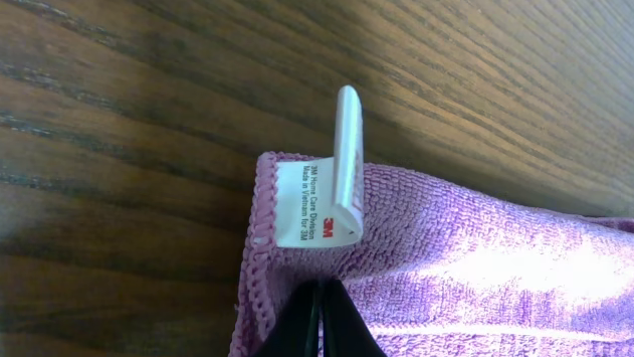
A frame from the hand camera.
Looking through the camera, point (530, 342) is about 156 mm away.
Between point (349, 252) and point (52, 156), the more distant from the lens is point (349, 252).
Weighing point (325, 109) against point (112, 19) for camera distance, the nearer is point (112, 19).
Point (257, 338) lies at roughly 80 mm from the camera.
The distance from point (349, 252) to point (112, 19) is 81 mm.
